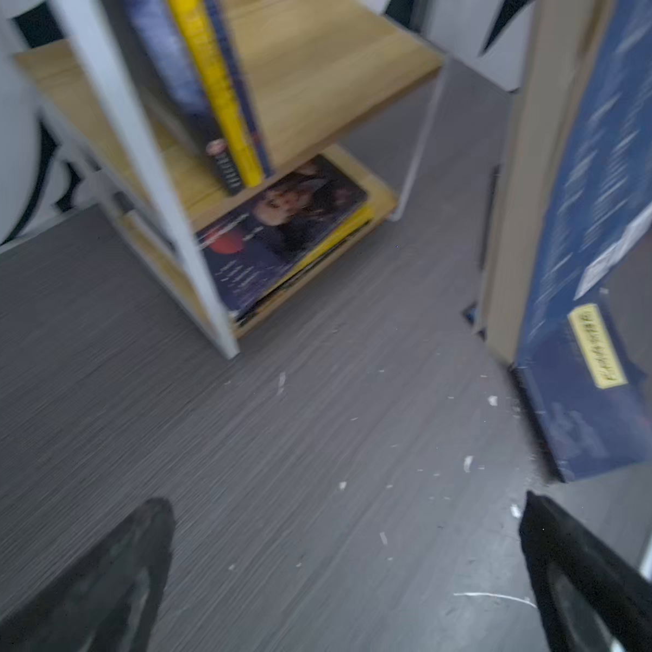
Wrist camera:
Q1. To center the gripper on the book at pixel (x=264, y=236), go left or right?
A1. left

Q2. In the approach direction, what's the distance between the fingertips and the book at pixel (x=264, y=236)? Report lengths in inches.
A2. 12.1 inches

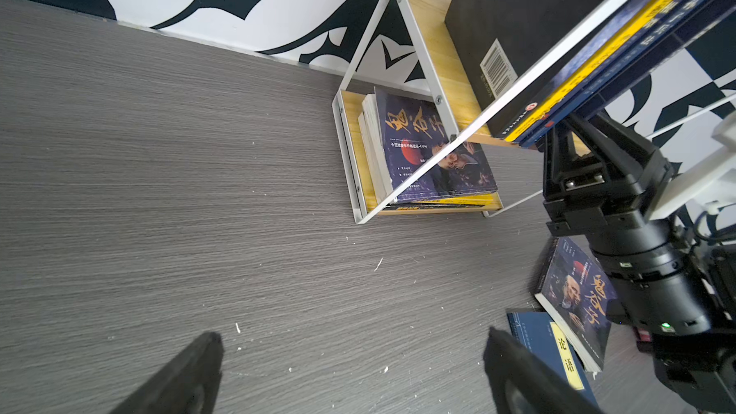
Q3. To center the gripper on the cover at pixel (x=414, y=138), go left or right?
A3. right

Q4. In the approach direction, what's the distance between the fingertips and the cover at pixel (x=414, y=138)? Report lengths in inches.
A4. 12.5 inches

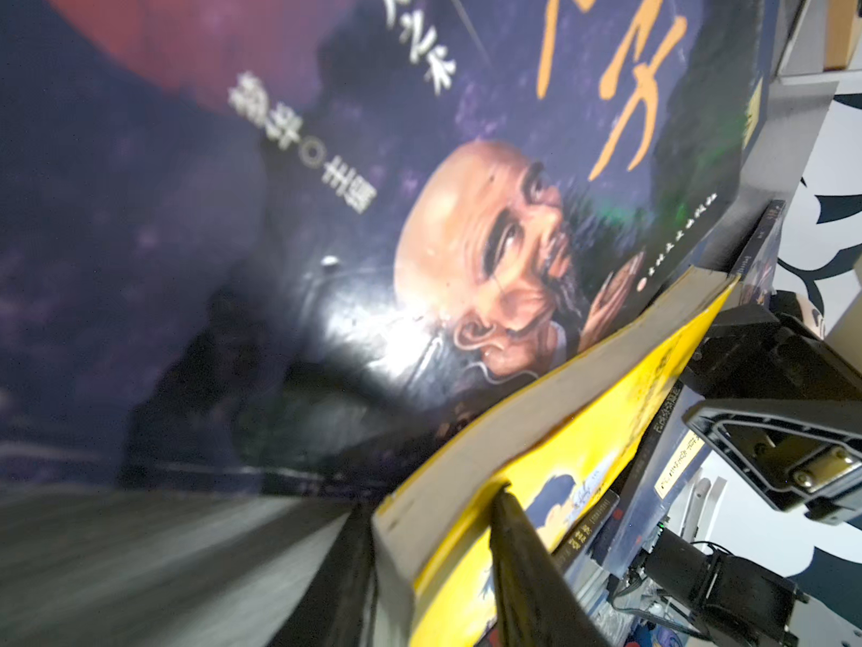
Q5. To center the gripper on the book at pixel (x=551, y=443), go left or right?
A5. right

Q6. In the approach direction, what's the distance between the fingertips and the book at pixel (x=551, y=443)? Report lengths in inches.
A6. 0.2 inches

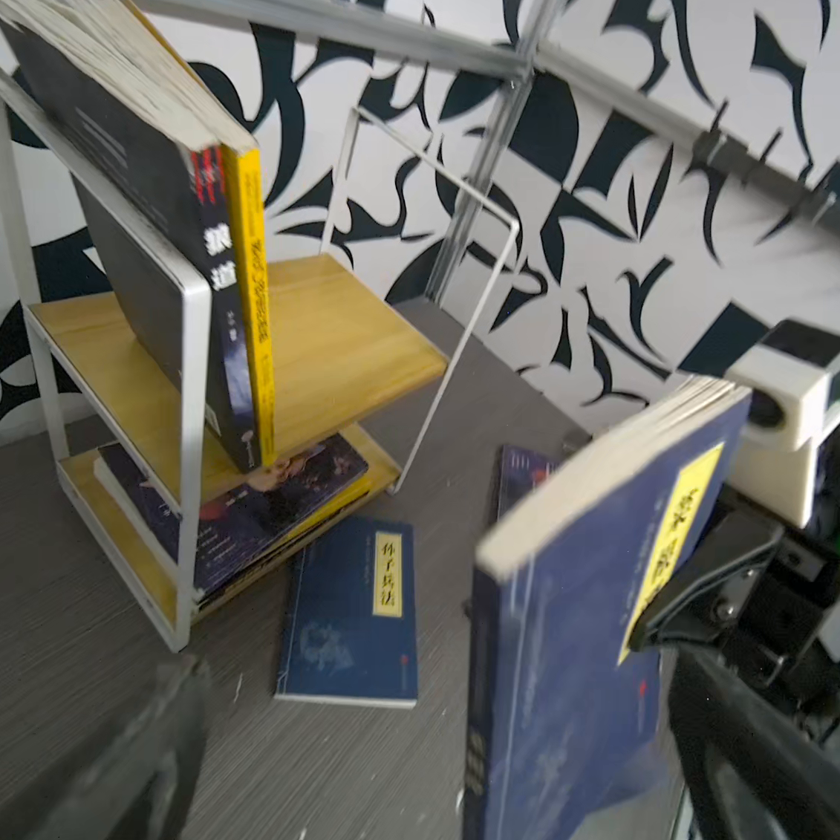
Q7. To center the gripper on the book at pixel (x=352, y=633), go left or right?
A7. left

Q8. In the approach direction, what's the distance between the fingertips and the book at pixel (x=352, y=633)? Report lengths in inches.
A8. 11.2 inches

